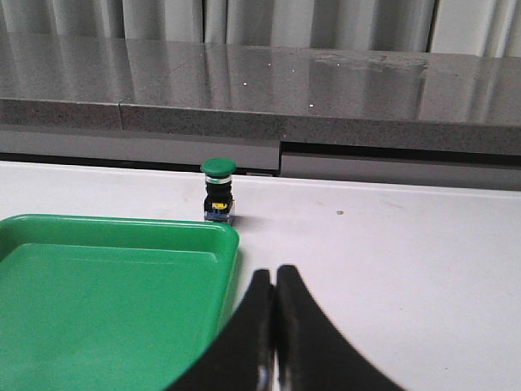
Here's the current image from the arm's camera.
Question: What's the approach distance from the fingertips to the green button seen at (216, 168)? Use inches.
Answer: 13.4 inches

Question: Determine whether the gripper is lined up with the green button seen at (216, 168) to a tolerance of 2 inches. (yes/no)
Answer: No

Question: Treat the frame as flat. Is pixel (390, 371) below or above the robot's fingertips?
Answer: Below

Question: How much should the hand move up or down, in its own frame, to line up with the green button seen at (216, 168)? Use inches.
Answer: Down: 2.9 inches

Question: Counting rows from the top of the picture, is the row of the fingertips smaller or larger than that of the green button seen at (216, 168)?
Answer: Larger

